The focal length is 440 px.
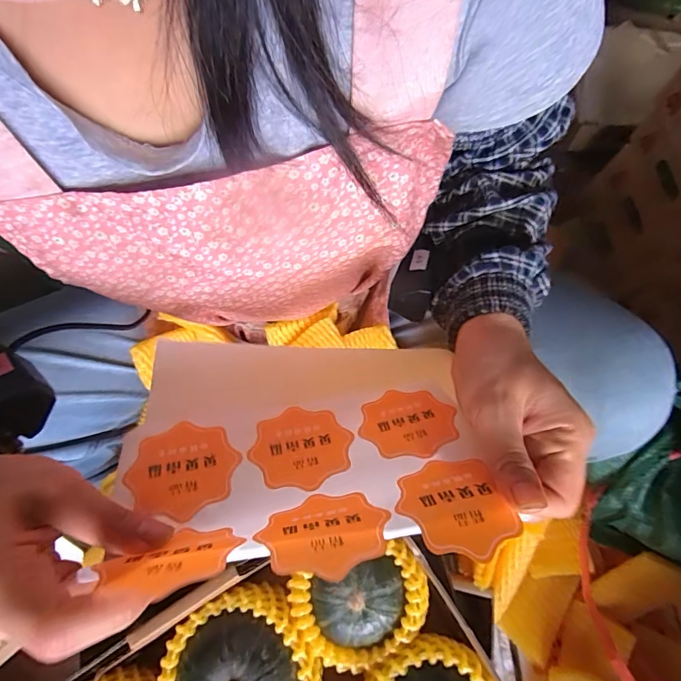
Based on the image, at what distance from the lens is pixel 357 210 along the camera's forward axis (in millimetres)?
246

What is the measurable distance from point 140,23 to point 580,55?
0.213m

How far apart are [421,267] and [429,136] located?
0.113 m

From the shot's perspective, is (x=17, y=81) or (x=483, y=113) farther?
(x=483, y=113)

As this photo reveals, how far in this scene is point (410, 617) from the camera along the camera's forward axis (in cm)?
30.7

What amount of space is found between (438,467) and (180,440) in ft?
0.487

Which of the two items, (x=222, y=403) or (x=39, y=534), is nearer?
(x=39, y=534)

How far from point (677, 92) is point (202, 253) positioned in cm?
65.4

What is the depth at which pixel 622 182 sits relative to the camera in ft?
2.277

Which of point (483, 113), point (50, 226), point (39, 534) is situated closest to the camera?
point (39, 534)

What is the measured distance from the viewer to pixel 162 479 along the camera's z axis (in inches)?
9.48

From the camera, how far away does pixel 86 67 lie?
17.7 centimetres

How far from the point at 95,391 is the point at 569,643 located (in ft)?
1.882

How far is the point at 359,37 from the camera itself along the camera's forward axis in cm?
17.5

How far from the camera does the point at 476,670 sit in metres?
0.297

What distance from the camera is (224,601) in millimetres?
318

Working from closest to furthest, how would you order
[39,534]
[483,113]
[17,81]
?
[17,81] < [39,534] < [483,113]

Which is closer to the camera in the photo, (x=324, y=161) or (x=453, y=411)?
(x=324, y=161)

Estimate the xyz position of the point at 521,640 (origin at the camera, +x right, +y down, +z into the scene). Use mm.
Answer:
(195, 322, 471)

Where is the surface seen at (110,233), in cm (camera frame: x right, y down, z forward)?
(-12.3, -5.7, 23.4)

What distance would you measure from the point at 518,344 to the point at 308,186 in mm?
146

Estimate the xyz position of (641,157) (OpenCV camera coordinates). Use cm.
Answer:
(44.9, -27.3, 65.6)

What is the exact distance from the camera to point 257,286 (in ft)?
0.911
